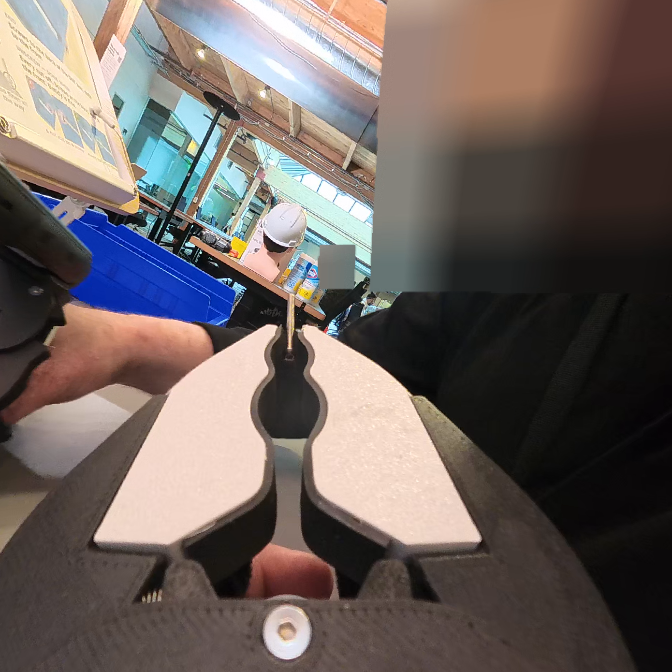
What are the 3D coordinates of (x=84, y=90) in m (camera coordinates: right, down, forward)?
(-0.263, -0.255, 0.395)

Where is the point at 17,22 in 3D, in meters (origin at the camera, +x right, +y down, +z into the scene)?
(-0.256, -0.250, 0.300)

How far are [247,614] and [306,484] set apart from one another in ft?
0.084

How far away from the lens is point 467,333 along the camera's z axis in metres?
0.374

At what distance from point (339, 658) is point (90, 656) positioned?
0.030m

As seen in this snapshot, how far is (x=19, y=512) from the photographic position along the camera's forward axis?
0.635ft

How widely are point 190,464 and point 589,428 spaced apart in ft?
0.848

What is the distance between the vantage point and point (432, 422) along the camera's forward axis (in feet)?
0.291

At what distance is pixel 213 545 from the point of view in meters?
0.061

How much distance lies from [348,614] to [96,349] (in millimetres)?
251

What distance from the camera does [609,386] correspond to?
0.253m

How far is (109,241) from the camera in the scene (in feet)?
1.654

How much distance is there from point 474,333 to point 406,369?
7.7 centimetres

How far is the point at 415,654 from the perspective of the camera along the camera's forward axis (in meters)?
0.046

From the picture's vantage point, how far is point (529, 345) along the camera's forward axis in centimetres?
30.8

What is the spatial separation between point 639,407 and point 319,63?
489.6 cm

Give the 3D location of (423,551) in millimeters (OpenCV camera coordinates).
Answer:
(14, 35, 62)

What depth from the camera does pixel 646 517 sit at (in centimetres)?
21.5
